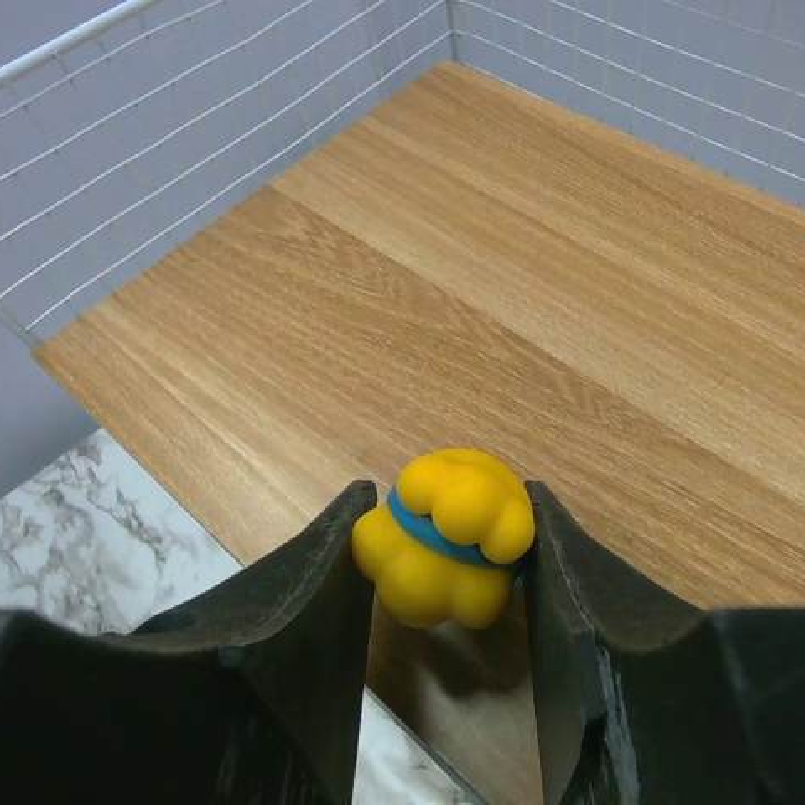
fingertip plane to the top board at pixel column 607, row 321 - 59 mm
the top board at pixel column 607, row 321 left-right relation to gripper - Right
